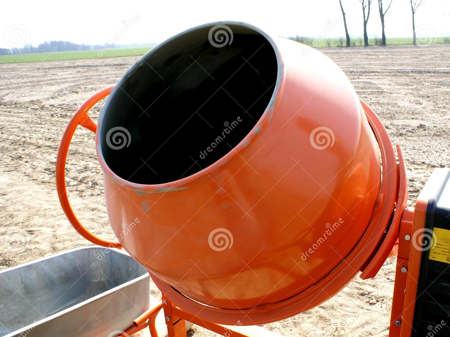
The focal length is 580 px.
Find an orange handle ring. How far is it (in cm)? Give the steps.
Pixel: (61, 165)
Edges: (77, 231), (92, 95)
Apparent span = √((92 - 77)² + (231 - 95)²) = 137 px
Physical span ≈ 30.5 cm
Depth = focal length · physical span / apparent span = 580 · 30.5 / 137 = 129.1 cm
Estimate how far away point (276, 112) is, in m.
1.040
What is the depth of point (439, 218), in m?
1.110
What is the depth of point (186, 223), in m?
1.057
